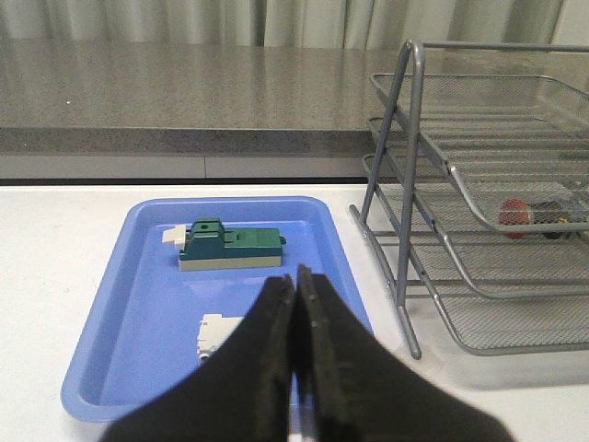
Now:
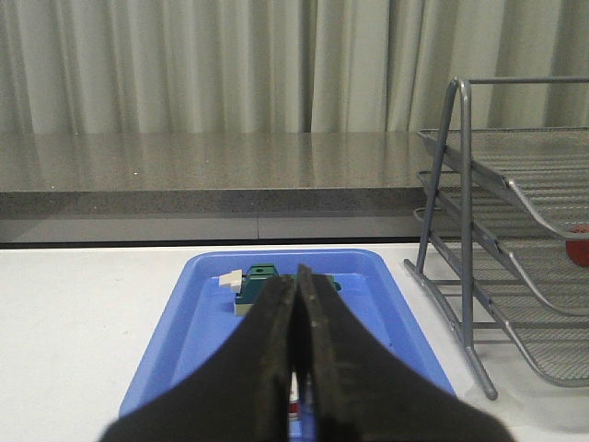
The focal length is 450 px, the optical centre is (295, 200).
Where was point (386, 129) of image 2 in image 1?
[343, 45]
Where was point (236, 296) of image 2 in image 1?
[181, 253]
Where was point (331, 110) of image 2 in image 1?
[287, 23]
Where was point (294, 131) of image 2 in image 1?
[246, 43]
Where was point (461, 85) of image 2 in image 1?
[415, 48]
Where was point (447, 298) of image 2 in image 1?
[385, 250]
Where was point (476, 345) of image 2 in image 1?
[407, 301]
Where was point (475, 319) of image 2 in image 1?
[408, 277]
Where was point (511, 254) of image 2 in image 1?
[445, 237]
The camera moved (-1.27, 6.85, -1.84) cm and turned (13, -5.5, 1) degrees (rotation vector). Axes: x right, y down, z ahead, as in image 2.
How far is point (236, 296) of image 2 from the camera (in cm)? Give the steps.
In image 1: (181, 253)
Lens distortion: small
With the camera's turn undone = (181, 253) rotated by (-13, 5.5, -1) degrees = (223, 361)
Disparity in y = 361 - 296 = 65 px
Pixels from centre = 361 - 200 = 161 px
Depth = (focal length · move down - pixels from centre · move ahead) / disparity = (450 · 6.85 - 161 · (-1.84)) / 65 = (3082.5 - (-296.24)) / 65 = 3378.74 / 65 = 52.0 cm
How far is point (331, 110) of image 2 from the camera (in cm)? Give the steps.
In image 1: (287, 23)
Lens distortion: small
With the camera's turn undone = (287, 23) rotated by (-13, 5.5, -1) degrees = (328, 133)
Disparity in y = 133 - 110 = 23 px
Pixels from centre = 133 - 200 = -67 px
Depth = (focal length · move down - pixels from centre · move ahead) / disparity = (450 · 6.85 - (-67) · (-1.84)) / 23 = (3082.5 - 123.28) / 23 = 2959.22 / 23 = 128.7 cm
